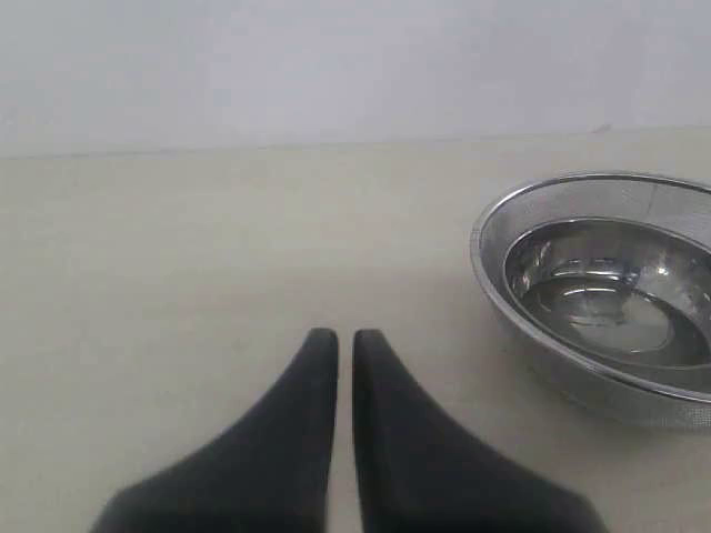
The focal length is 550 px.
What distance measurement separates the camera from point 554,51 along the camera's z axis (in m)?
0.612

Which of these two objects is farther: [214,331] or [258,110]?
[258,110]

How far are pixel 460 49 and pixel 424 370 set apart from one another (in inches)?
15.63

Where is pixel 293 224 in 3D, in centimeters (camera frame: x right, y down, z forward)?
(-5.7, -1.6, 51.9)

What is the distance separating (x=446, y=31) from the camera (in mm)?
598

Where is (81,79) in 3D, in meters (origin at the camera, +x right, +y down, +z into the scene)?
(-0.306, -0.183, 0.621)

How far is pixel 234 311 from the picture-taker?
412 mm

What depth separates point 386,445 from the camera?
71 mm

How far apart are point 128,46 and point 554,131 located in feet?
1.649

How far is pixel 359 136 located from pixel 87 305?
373 mm

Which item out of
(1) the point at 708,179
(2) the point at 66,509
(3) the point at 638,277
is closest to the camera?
(2) the point at 66,509

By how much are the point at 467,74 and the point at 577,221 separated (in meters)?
0.315

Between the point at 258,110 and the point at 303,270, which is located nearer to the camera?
the point at 303,270

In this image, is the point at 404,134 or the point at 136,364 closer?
the point at 136,364

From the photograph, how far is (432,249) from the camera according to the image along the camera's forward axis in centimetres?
47.5

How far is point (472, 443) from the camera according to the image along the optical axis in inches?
2.87

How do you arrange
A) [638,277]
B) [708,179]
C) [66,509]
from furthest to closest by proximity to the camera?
1. [708,179]
2. [638,277]
3. [66,509]

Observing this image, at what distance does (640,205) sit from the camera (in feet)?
1.337

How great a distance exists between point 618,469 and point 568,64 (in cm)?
46.9

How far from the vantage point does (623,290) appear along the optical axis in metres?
0.365

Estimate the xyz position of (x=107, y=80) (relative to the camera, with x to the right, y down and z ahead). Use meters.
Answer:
(-0.278, -0.182, 0.623)

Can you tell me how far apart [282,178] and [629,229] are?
1.184ft

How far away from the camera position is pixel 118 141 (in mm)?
667
